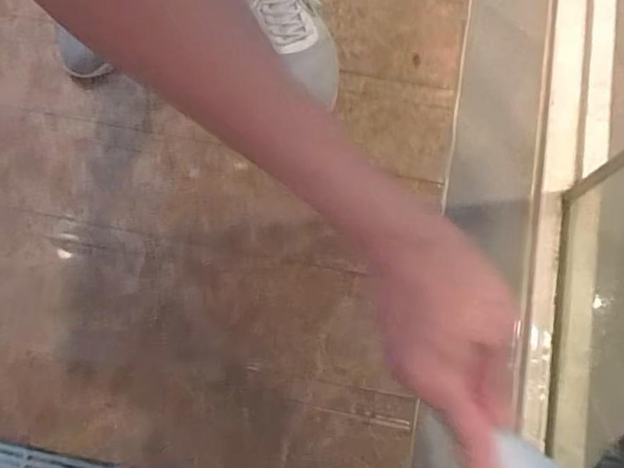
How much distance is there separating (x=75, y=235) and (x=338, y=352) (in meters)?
0.345

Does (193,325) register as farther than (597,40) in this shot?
No

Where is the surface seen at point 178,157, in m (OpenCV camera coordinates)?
(-0.167, -0.096, 0.667)

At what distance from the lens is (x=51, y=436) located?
1.889 feet

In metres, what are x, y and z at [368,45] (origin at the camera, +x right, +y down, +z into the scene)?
(0.073, -0.247, 0.724)

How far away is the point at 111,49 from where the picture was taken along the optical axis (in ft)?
0.826

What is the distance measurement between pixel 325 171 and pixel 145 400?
438 millimetres

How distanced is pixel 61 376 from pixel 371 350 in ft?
1.177

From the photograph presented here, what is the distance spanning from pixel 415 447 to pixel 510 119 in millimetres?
427

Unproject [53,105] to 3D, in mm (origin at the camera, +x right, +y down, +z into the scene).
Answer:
(-331, -164, 680)

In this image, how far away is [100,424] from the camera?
58.0cm

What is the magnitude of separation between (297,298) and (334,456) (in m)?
0.182

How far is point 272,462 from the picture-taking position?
57.5 centimetres

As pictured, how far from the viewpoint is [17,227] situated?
0.635 meters

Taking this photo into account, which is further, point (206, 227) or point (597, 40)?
point (597, 40)

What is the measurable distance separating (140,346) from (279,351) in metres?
0.162

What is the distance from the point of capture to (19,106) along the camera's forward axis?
2.231 feet

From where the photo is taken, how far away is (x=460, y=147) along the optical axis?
2.288 ft

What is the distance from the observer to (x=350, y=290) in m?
0.634

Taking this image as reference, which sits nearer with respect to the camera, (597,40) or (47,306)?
(47,306)

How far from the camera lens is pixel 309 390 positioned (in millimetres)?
602
